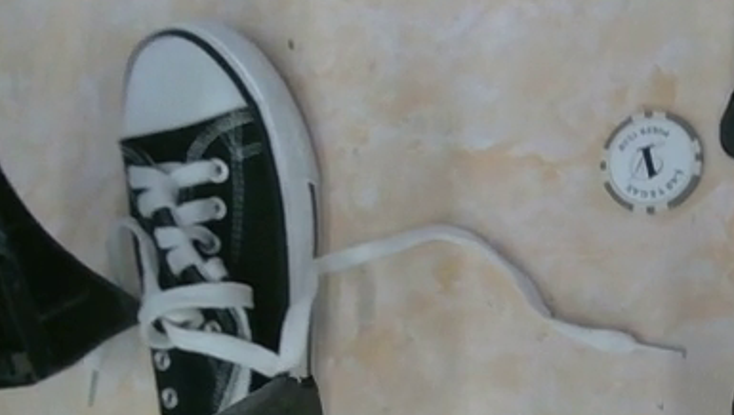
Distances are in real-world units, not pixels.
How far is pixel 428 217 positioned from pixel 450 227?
1.3 cm

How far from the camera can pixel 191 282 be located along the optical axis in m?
0.36

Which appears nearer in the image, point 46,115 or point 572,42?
point 572,42

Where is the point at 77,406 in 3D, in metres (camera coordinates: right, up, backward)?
(-0.145, -0.103, -0.451)

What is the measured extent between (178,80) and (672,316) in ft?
0.78

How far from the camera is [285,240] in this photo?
1.201ft

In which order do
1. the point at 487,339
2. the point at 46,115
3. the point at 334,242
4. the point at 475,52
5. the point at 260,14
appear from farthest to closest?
the point at 46,115, the point at 260,14, the point at 334,242, the point at 475,52, the point at 487,339

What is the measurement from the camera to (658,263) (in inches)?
11.79

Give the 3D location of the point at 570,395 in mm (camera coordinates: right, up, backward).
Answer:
(79, -73, -310)

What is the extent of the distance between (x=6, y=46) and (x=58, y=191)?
10.0 cm

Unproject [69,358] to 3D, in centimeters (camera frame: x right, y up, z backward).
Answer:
(-12.5, -6.6, -38.2)

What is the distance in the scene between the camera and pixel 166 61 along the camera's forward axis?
399 mm

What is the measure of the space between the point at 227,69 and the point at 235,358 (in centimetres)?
12.9

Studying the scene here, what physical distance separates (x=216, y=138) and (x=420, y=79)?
0.300 ft

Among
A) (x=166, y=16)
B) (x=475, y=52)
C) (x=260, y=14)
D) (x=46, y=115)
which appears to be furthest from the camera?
(x=46, y=115)

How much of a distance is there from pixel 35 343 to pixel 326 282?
0.382 ft

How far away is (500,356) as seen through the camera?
32.9 centimetres

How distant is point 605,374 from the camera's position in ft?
0.99

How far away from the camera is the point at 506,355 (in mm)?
327

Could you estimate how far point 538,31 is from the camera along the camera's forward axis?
34.4cm

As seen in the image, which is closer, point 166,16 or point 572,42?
point 572,42

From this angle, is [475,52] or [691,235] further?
[475,52]

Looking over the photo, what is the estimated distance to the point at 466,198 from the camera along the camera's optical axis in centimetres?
34.9
